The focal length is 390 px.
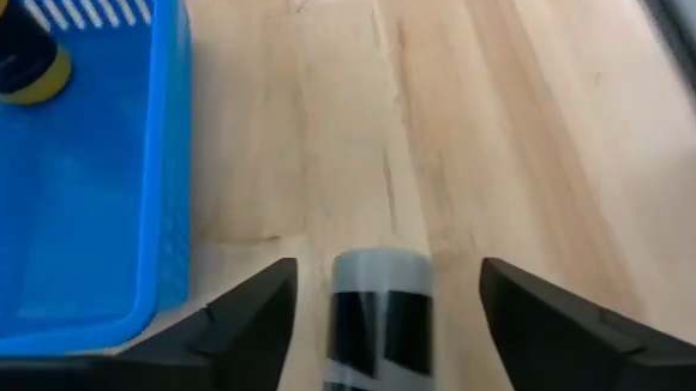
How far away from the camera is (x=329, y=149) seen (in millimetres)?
163

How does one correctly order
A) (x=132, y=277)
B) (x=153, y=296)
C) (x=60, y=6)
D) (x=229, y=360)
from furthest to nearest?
1. (x=60, y=6)
2. (x=132, y=277)
3. (x=153, y=296)
4. (x=229, y=360)

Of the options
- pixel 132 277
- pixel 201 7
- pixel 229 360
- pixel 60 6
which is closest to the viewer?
pixel 229 360

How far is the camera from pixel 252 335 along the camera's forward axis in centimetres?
7.1

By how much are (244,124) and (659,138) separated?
185 millimetres

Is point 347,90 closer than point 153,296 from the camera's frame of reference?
No

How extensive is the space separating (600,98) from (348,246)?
13.8cm

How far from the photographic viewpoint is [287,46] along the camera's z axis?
183 mm

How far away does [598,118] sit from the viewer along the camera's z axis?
0.17 metres

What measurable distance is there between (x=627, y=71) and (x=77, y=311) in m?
0.26

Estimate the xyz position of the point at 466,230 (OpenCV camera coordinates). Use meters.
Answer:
(0.047, 0.014, 0.152)

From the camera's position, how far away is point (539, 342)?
77 millimetres

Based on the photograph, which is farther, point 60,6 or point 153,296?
point 60,6

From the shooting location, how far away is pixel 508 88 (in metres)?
0.18

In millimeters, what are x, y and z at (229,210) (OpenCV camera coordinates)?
(-46, 6, 151)

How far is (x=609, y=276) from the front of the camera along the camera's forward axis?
147mm

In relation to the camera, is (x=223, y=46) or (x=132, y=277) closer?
(x=132, y=277)

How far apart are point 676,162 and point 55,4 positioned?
27.0 centimetres

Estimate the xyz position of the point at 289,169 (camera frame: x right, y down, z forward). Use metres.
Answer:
(-0.024, -0.010, 0.159)

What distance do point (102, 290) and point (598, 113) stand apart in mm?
217

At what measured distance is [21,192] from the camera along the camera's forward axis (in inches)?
5.86

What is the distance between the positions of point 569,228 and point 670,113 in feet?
0.28

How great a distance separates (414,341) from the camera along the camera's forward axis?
0.347ft
